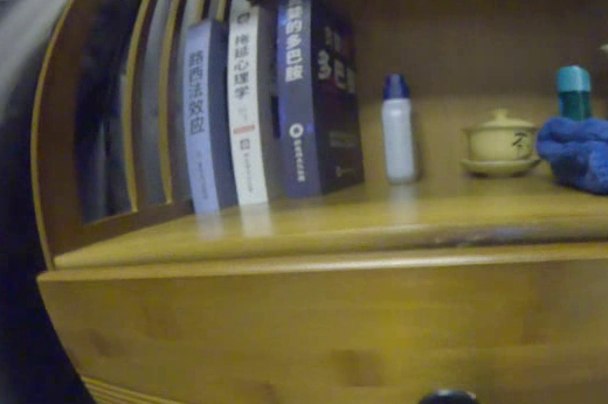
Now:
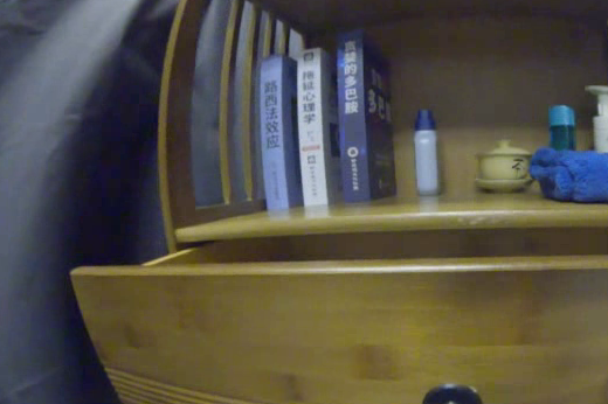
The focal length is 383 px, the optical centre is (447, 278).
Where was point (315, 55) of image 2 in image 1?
[251, 15]
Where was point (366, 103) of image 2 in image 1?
[315, 67]
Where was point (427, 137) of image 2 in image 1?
[399, 107]
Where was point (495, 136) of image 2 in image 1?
[487, 105]
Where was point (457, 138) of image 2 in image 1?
[438, 108]
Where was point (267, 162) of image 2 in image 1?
[191, 153]
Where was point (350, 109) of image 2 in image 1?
[292, 75]
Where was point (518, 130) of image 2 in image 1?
[517, 98]
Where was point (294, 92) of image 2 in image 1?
[224, 62]
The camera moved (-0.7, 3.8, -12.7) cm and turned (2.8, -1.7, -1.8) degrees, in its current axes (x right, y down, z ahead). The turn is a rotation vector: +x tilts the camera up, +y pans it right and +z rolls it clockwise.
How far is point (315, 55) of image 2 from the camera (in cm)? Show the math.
Same point in image 1: (251, 15)
Lens distortion: too large to triangulate
Estimated depth: about 40.6 cm
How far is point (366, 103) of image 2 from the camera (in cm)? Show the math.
Same point in image 1: (315, 67)
Lens distortion: too large to triangulate
Estimated depth: about 43.5 cm
